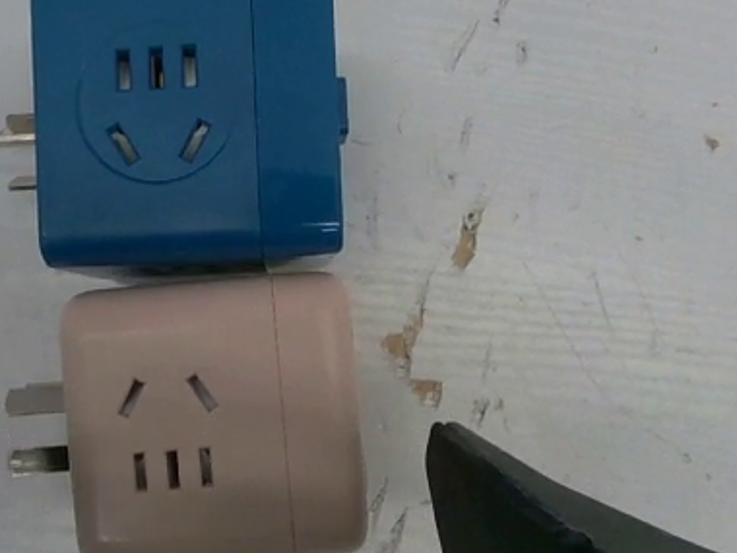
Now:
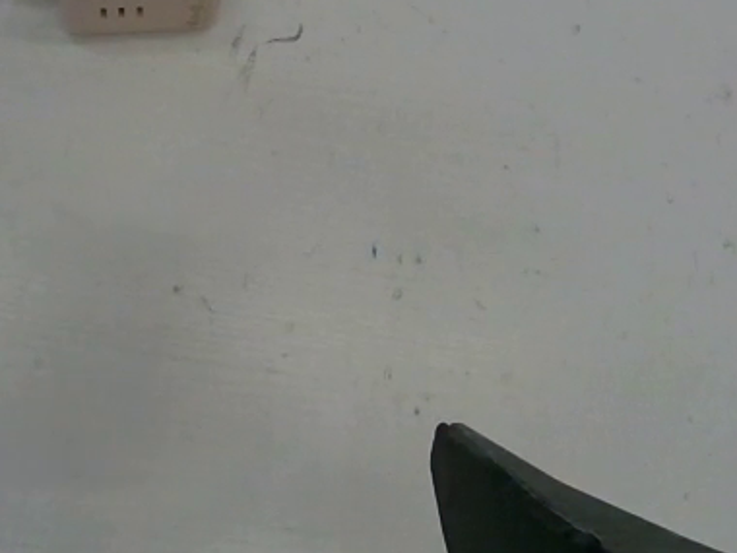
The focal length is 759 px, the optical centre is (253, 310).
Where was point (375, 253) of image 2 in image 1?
out of view
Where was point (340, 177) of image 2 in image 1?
out of view
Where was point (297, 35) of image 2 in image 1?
hidden
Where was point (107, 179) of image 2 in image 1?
out of view
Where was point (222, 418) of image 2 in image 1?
out of view
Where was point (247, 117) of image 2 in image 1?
out of view
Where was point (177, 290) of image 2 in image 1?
out of view
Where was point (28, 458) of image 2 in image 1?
out of view
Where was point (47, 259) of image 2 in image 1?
out of view
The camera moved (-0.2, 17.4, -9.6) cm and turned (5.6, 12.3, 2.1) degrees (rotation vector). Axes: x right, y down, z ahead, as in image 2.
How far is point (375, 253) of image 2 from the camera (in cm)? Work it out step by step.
In image 1: out of view, so can't triangulate
Depth by eye ≈ 29.2 cm
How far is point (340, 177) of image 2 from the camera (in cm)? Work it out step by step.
In image 1: out of view, so can't triangulate
Depth by eye ≈ 29.4 cm
